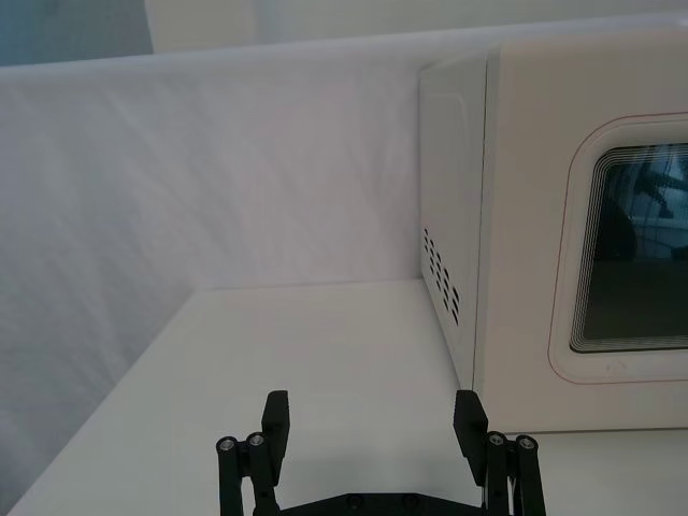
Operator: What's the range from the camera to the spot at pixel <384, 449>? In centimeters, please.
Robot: Its depth is about 29.0 cm.
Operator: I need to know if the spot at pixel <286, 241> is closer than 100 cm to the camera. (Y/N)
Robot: Y.
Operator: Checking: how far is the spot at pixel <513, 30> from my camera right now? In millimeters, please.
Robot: That's 461 mm.
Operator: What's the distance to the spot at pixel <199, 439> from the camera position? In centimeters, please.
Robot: 31.2 cm, roughly.
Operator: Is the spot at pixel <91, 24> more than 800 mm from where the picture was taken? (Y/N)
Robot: N.
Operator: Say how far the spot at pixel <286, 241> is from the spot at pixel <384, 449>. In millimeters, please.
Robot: Around 319 mm, point to point.
